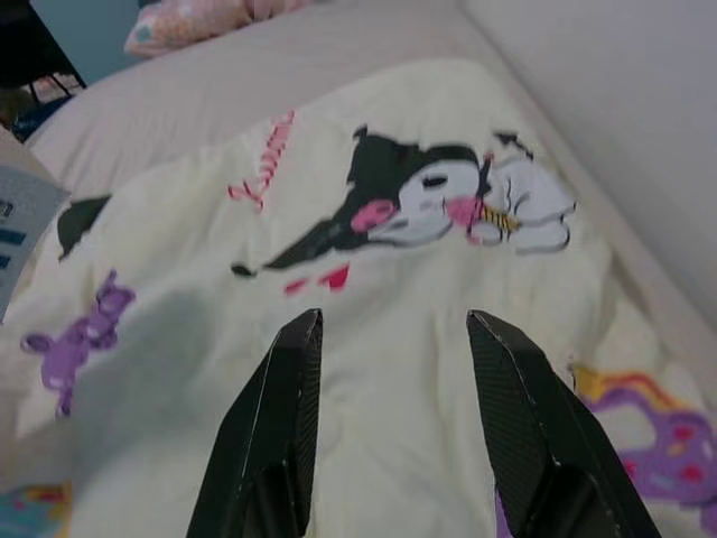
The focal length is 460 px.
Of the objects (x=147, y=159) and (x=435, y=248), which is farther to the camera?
(x=147, y=159)

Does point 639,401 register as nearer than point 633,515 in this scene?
No

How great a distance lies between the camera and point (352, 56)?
2.649ft

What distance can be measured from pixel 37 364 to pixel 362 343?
0.276m

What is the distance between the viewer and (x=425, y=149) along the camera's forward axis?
413 millimetres

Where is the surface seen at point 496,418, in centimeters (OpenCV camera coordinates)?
(2.9, 3.0, 9.3)

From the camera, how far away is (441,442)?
0.215 m

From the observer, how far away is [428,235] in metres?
0.319

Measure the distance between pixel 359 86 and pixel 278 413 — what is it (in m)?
0.520

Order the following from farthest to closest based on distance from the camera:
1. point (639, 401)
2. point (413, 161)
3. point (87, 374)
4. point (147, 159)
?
point (147, 159) → point (413, 161) → point (87, 374) → point (639, 401)

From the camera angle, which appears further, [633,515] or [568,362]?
[568,362]

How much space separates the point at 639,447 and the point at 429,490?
0.296 ft

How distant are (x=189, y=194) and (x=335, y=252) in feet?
0.686

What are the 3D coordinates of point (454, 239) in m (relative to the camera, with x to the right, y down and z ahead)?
(0.069, -0.020, 0.315)

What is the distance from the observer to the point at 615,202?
0.431 meters

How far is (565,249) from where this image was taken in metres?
0.299

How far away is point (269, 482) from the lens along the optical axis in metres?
0.068

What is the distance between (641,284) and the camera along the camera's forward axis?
0.300 meters

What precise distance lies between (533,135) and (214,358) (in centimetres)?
30.9

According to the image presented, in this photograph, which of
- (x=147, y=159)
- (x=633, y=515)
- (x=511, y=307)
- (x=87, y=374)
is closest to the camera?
(x=633, y=515)

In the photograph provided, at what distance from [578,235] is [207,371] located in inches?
9.96

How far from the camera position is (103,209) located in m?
0.492

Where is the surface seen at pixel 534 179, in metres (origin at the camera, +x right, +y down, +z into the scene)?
(0.136, -0.066, 0.343)
